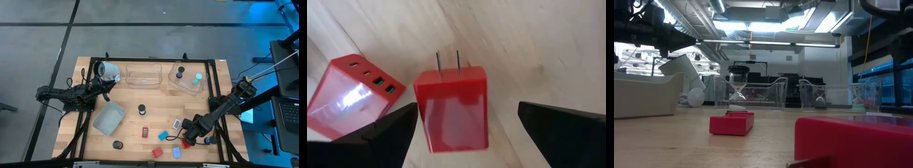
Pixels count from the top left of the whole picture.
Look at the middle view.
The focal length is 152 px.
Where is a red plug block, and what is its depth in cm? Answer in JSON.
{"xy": [452, 107], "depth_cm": 9.5}
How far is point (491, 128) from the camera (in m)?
0.133
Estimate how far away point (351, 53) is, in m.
0.113
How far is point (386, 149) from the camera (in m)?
0.067
